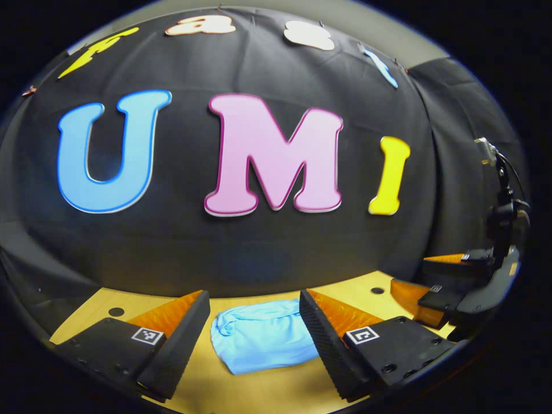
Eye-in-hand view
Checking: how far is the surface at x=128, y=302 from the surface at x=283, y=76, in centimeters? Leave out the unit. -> 86.3
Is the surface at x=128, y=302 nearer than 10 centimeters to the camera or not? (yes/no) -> no
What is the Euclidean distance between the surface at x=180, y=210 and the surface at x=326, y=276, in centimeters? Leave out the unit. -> 47.8
